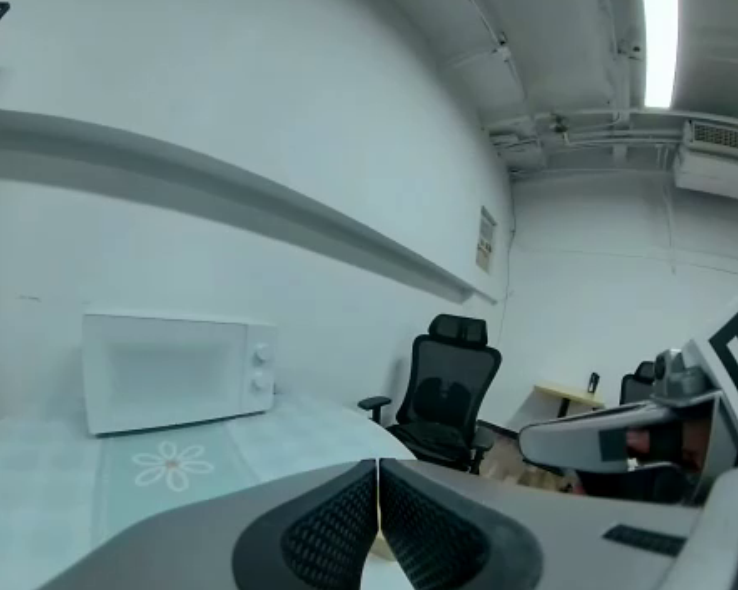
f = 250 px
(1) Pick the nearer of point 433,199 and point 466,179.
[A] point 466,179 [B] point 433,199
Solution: [B] point 433,199
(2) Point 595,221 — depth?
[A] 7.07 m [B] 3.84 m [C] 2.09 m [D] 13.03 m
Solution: [C] 2.09 m
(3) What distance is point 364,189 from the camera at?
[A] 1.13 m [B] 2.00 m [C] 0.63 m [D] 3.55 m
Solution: [A] 1.13 m
